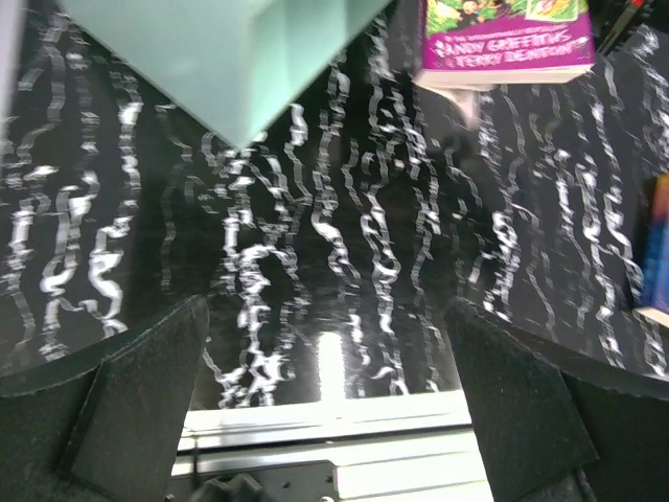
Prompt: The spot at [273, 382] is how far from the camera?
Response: The depth is 39.2 cm.

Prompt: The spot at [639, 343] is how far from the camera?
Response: The depth is 49.4 cm.

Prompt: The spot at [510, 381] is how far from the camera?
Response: The depth is 9.9 cm.

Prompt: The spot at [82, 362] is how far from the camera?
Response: The depth is 8.5 cm.

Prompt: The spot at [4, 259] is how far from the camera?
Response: The depth is 36.6 cm.

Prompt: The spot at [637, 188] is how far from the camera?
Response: The depth is 55.2 cm.

